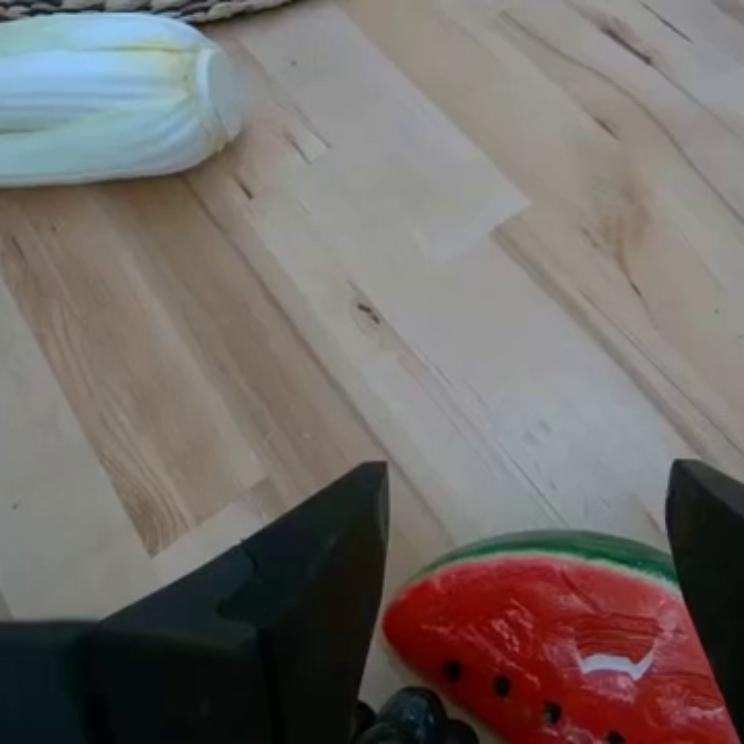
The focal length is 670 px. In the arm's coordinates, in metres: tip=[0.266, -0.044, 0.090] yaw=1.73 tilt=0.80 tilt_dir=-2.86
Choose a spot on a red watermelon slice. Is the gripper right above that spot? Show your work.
Red watermelon slice: at (540, 627)
Going straight down, the gripper lands at: (544, 557)
Gap right in the image: about -0.003 m
Gap up in the image: about -0.016 m
Image right, in the arm's axes = (cos(yaw), sin(yaw)) = (cos(1.73), sin(1.73)) = (-0.159, 0.987)
Image up, in the arm's axes = (-sin(yaw), cos(yaw)) = (-0.987, -0.159)
Move = gap right * image right + gap up * image up = -0.003 * (-0.159, 0.987) + (-0.016) * (-0.987, -0.159) = (0.016, 0.000) m
Target = tip + move = (0.266, -0.044) + (0.016, 0.000) = (0.282, -0.044) m
Length of the move = sqrt(0.016^2 + 0.000^2) = 0.016 m
Lined up (within 0.02 m)? 0.016 < 0.02, so yes
